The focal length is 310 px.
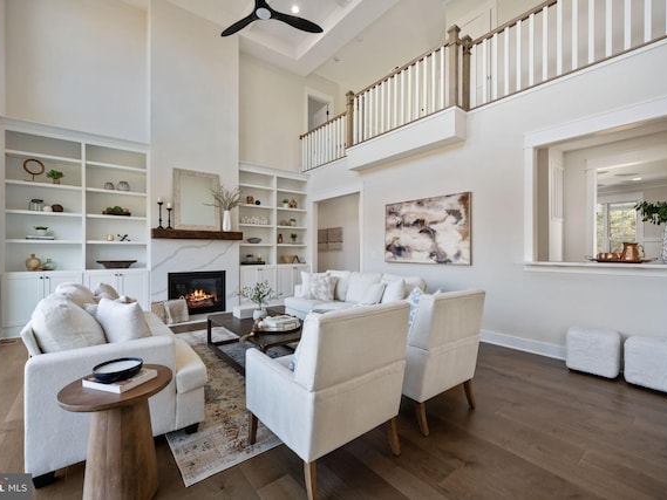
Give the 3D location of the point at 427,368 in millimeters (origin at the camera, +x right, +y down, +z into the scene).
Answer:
(607, 771, 2037)

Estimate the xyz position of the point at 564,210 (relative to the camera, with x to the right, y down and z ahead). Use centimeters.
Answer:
(347, -60, 477)

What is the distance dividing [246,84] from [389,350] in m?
6.72

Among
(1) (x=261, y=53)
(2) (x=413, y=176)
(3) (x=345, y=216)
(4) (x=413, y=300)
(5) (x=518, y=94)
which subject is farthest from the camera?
(3) (x=345, y=216)

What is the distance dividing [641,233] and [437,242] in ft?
17.6

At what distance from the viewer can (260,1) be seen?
12.2 feet

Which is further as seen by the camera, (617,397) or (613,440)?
(617,397)

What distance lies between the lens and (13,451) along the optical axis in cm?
176

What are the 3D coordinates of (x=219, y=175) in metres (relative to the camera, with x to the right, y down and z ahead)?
(-2.16, -1.42, 5.80)

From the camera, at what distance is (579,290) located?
340 cm

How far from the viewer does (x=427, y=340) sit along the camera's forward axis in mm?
2021

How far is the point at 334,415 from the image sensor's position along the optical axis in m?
1.50

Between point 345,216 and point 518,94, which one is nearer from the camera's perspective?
point 518,94

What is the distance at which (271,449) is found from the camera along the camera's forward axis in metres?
1.87

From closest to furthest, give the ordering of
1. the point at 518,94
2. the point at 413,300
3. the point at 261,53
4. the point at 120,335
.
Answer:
the point at 120,335 → the point at 413,300 → the point at 518,94 → the point at 261,53

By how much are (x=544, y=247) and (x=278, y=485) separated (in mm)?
4349

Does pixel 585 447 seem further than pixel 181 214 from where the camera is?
No

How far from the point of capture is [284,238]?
7233mm

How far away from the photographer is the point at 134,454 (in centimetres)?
139

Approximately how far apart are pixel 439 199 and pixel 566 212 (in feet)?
6.49

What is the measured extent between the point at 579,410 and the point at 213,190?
5754 millimetres

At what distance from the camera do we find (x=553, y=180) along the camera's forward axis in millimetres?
4467

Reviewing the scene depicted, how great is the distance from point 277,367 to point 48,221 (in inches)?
201
